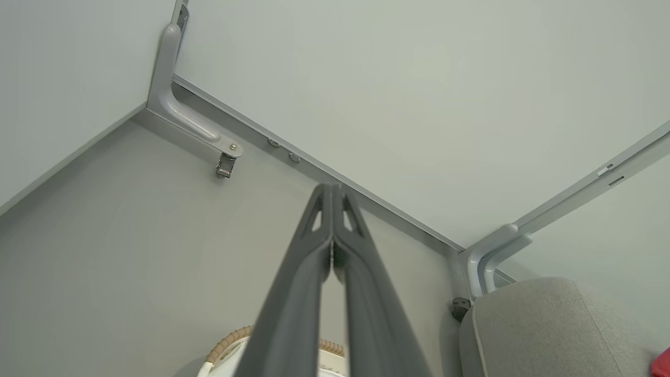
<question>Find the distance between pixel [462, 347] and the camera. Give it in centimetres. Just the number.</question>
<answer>69</answer>
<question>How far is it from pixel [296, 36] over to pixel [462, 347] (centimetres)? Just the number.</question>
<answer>76</answer>
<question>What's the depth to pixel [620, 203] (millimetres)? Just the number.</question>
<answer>755</answer>
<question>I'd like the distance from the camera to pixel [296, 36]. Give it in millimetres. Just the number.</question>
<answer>583</answer>
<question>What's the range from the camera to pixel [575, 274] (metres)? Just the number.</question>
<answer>0.94</answer>
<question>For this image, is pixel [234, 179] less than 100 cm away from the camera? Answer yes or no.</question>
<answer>Yes.</answer>
